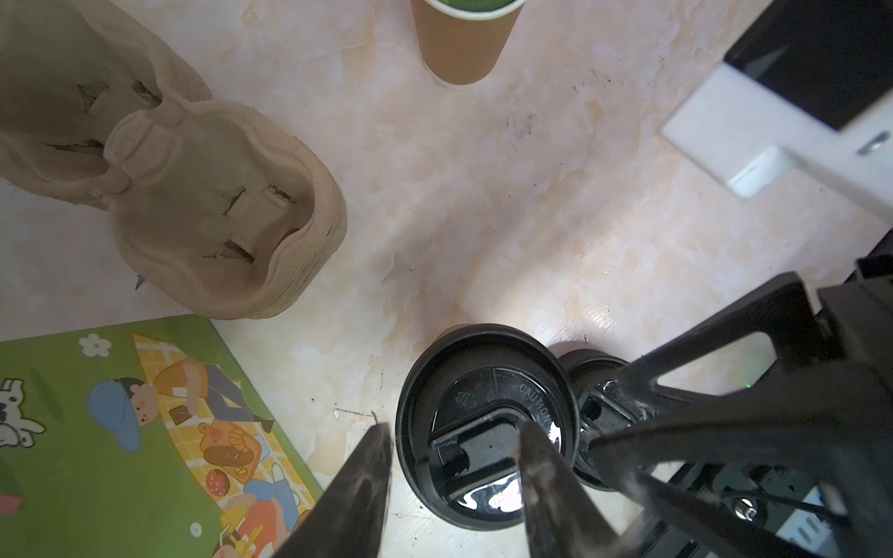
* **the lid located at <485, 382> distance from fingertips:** 4.7 centimetres
